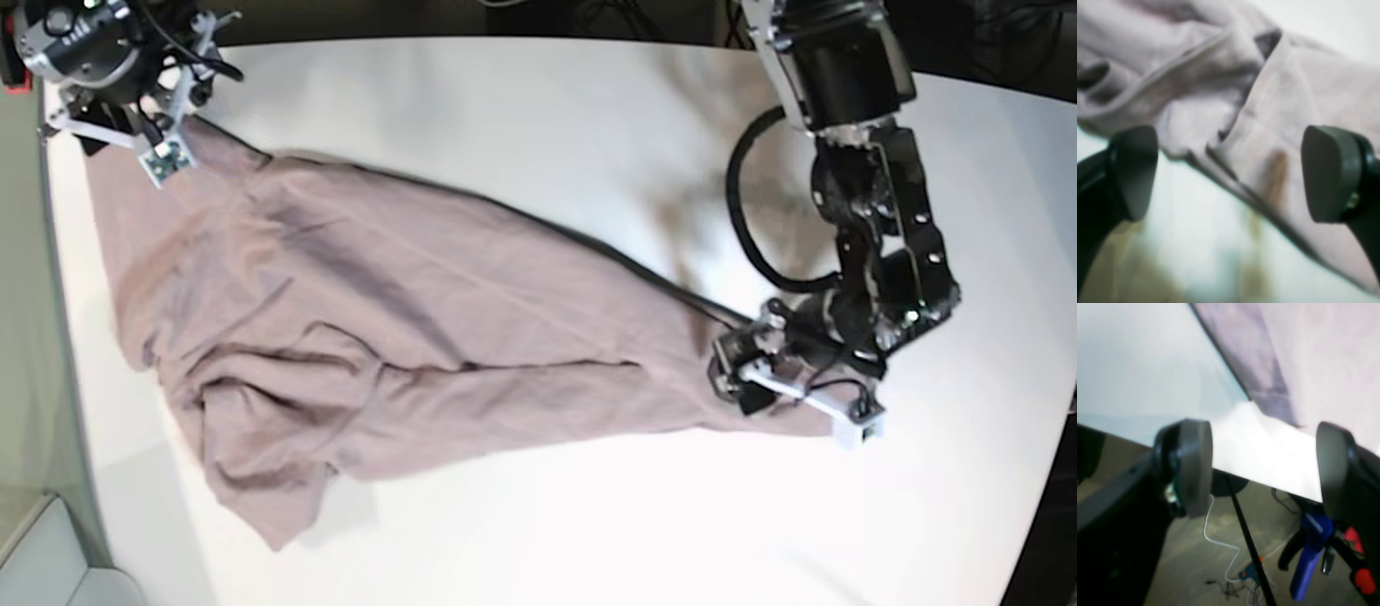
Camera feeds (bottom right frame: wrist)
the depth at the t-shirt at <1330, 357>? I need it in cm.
The t-shirt at <1330, 357> sits about 15.0 centimetres away.
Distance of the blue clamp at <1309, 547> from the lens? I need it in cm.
About 28.6 centimetres.
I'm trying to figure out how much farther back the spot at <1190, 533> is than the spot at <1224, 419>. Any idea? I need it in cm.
About 89.5 centimetres further away.
